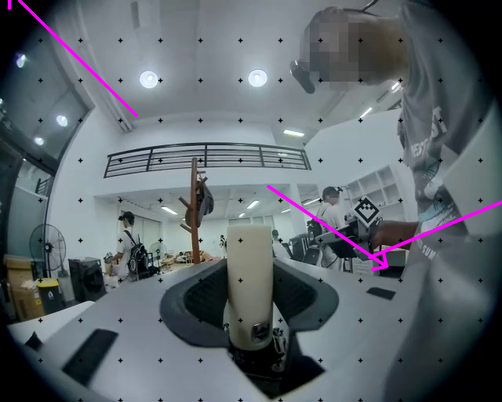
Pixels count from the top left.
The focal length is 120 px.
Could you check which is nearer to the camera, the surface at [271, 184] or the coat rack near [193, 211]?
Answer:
coat rack near [193, 211]
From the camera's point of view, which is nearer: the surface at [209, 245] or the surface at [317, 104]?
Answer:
surface at [317, 104]
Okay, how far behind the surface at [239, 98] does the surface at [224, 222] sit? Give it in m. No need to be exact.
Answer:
4.5
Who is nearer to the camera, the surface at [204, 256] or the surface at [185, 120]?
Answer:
surface at [185, 120]
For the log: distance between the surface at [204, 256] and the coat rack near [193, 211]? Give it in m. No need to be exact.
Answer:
5.3
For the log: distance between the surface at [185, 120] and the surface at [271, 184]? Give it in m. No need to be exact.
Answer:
3.4
